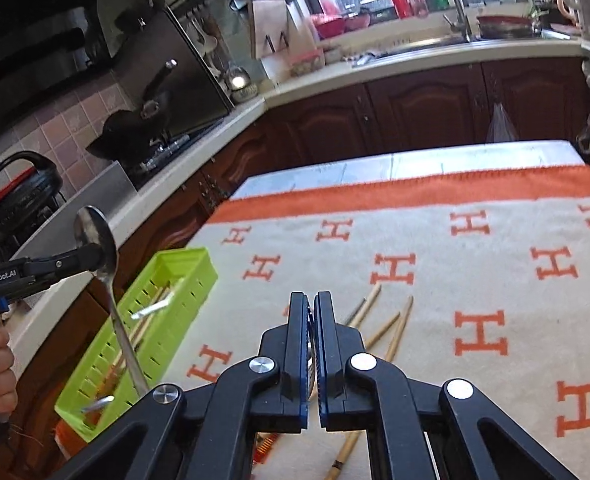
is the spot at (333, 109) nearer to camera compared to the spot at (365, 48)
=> Yep.
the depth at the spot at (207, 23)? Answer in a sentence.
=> The camera sees the spot at (207, 23) at a depth of 39.2 in.
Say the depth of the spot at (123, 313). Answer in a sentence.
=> Seen from the camera, the spot at (123, 313) lies at a depth of 15.3 in.
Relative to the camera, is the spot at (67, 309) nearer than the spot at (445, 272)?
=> Nope.
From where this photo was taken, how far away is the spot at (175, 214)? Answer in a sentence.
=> The depth of the spot at (175, 214) is 26.9 in.
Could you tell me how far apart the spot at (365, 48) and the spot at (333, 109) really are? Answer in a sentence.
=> Taking depth into account, the spot at (365, 48) and the spot at (333, 109) are 22.4 in apart.
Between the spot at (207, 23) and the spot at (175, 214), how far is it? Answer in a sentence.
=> The Euclidean distance from the spot at (175, 214) to the spot at (207, 23) measures 34.5 in.
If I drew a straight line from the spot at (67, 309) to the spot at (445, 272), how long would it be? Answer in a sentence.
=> Measured in 3D, the distance from the spot at (67, 309) to the spot at (445, 272) is 23.2 in.
